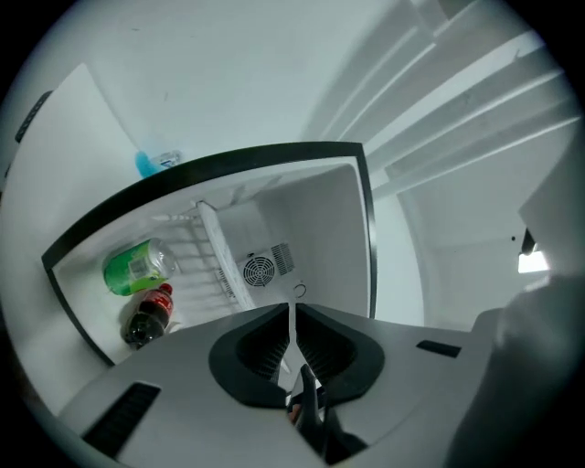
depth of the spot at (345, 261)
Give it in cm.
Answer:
25.9 cm
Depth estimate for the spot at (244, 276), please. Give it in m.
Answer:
0.340 m
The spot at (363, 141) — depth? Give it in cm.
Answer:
82.7 cm
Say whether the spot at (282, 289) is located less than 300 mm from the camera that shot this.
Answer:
no
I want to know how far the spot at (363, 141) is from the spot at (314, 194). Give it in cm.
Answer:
94.6 cm
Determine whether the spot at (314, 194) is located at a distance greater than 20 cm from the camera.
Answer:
yes
